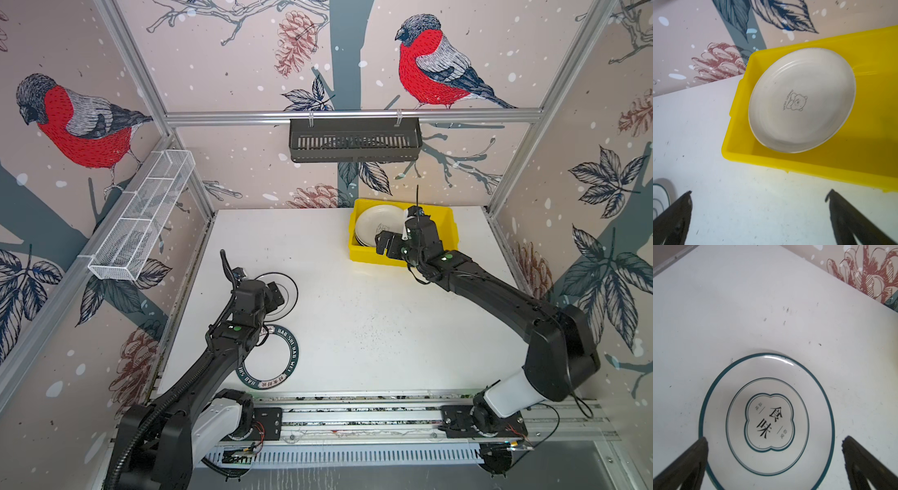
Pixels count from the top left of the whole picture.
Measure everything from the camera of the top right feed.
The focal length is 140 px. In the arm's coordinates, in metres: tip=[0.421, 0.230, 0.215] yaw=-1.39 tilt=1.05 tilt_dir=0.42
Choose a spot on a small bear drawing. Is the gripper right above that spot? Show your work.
Small bear drawing: at (801, 99)
Where the gripper would land: (801, 203)
Offset right in the picture ≈ 0.034 m
Offset up in the picture ≈ 0.159 m
Picture right, in the arm's axes = (cos(yaw), sin(yaw)) = (cos(-1.39), sin(-1.39)) = (0.180, -0.984)
Picture up, in the arm's axes = (-sin(yaw), cos(yaw)) = (0.984, 0.180)
Move = offset right × picture right + offset up × picture up = 0.034 × (0.180, -0.984) + 0.159 × (0.984, 0.180) = (0.163, -0.005) m
New position = tip + move = (0.421, 0.230) + (0.163, -0.005) = (0.584, 0.225) m
Distance to move = √(0.163² + (-0.005)²) = 0.163 m
Lined up (within 0.02 m)? 0.163 ≥ 0.02, so no
